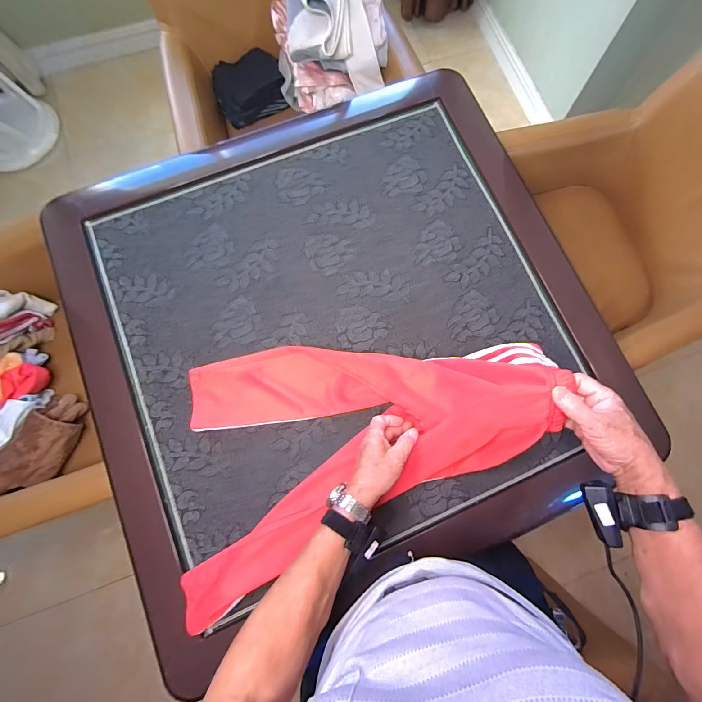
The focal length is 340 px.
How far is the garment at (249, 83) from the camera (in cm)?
105.2
